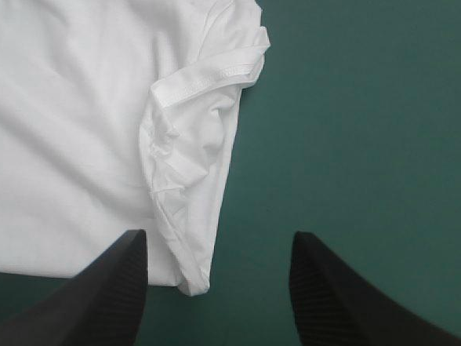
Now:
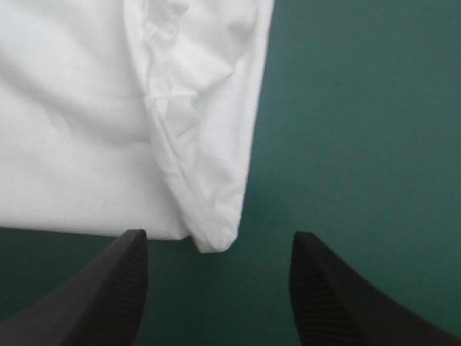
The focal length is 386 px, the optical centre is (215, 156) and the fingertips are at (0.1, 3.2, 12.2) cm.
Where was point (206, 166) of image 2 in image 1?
[189, 237]
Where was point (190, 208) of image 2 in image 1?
[184, 261]
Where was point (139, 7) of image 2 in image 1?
[148, 134]
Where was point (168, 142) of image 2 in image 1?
[167, 218]
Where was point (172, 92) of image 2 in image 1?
[167, 187]
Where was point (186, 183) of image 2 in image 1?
[181, 245]
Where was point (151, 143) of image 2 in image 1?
[156, 220]
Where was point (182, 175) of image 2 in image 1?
[178, 239]
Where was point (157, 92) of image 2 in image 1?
[158, 187]
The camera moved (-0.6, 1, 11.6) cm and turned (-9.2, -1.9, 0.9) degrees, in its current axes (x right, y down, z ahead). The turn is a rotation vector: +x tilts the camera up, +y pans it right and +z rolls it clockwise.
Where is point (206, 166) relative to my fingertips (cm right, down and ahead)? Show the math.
In image 1: (189, 237)
Lens distortion: small
Without the rotation = (189, 237) rotated by (9.2, 1.9, -0.9) degrees = (203, 174)
Disparity in y = 174 - 166 = 8 px, too small to triangulate
Depth by eye ≈ 21.6 cm
Right of the camera = (x - centre x) × depth / focal length = (206 - 215) × 21.6 / 386 = -0.5 cm
Down from the camera = (y - centre y) × depth / focal length = (166 - 156) × 21.6 / 386 = 0.6 cm
From the fingertips = (right, down, depth) - fingertips = (-0.5, 0.6, 21.6) - (0.1, 3.2, 12.2) = (-0.6, -2.6, 9.4) cm
Between the fingers? no
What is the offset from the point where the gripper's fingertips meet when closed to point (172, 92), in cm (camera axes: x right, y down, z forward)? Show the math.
In image 1: (167, 187)
Lens distortion: small
Without the rotation = (167, 187) rotated by (9.2, 1.9, -0.9) degrees = (180, 126)
Disparity in y = 126 - 92 = 34 px
Pixels from centre = 126 - 156 = -30 px
Depth = (focal length × move down - pixels from centre × move ahead) / disparity = (386 × 1 - (-30) × 11.6) / 34 = (386 - (-348)) / 34 = 734 / 34 = 21.6 cm
Right of the camera = (x - centre x) × depth / focal length = (172 - 215) × 21.6 / 386 = -2.4 cm
Down from the camera = (y - centre y) × depth / focal length = (92 - 156) × 21.6 / 386 = -3.6 cm
From the fingertips = (right, down, depth) - fingertips = (-2.4, -3.6, 21.6) - (0.1, 3.2, 12.2) = (-2.5, -6.8, 9.4) cm
Between the fingers? no
